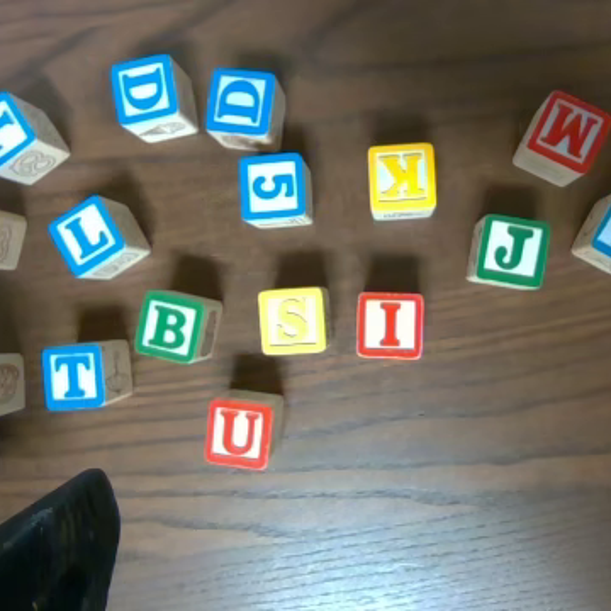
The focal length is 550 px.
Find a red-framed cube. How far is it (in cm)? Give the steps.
Position in the image: (387, 311)
Edges: (359, 324), (424, 327)
Apparent span = √((424 - 359)² + (327 - 324)²) = 65 px
Actual span ≈ 2.9 cm
Distance from the camera = focal length × actual span / apparent span = 550 × 2.9 / 65 = 24.5 cm
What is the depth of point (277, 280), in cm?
28.8
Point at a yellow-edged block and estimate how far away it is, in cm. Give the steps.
Position in the image: (399, 162)
Edges: (400, 144), (404, 217)
Apparent span = √((404 - 400)² + (217 - 144)²) = 73 px
Actual span ≈ 3.3 cm
Distance from the camera = focal length × actual span / apparent span = 550 × 3.3 / 73 = 24.9 cm
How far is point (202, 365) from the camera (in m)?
0.291
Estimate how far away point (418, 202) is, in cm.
25.2
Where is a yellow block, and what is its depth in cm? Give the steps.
Position in the image: (294, 308)
Edges: (260, 323), (326, 319)
Apparent span = √((326 - 260)² + (323 - 319)²) = 66 px
Actual span ≈ 3.1 cm
Distance from the camera = focal length × actual span / apparent span = 550 × 3.1 / 66 = 25.8 cm
